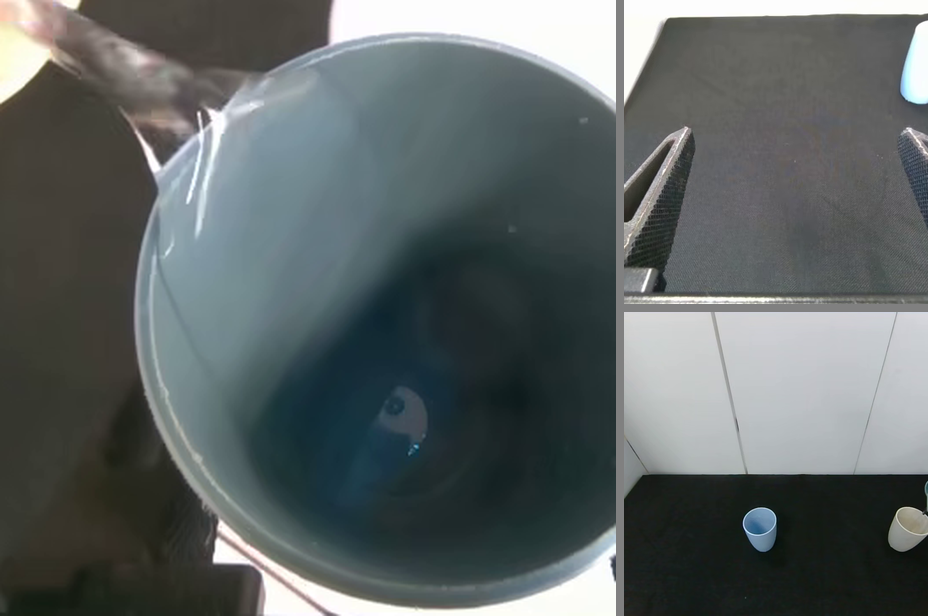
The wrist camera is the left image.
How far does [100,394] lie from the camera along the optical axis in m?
0.323

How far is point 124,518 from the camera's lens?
0.245 ft

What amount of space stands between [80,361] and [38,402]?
27 millimetres

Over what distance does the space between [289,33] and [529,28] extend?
0.156 m

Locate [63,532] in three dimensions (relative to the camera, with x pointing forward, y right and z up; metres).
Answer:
(0.073, -0.030, -0.028)

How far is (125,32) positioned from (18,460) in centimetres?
20.8

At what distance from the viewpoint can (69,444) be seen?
0.319 meters

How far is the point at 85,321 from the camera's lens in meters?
0.292

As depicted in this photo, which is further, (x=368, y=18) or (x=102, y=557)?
(x=368, y=18)

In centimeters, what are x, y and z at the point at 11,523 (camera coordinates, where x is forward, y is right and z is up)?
(31.0, -15.4, -11.3)

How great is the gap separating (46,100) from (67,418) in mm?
162

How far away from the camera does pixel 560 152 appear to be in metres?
0.082

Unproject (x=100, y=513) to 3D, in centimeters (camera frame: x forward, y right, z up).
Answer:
(7.6, -2.6, -2.6)

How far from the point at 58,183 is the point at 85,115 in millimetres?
30

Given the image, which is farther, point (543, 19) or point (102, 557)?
point (543, 19)

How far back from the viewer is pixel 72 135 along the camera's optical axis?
0.243 metres

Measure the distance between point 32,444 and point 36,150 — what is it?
0.149m

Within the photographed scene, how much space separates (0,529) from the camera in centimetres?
30.6

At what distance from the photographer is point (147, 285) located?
2.76 inches

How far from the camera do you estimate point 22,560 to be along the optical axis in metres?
0.070
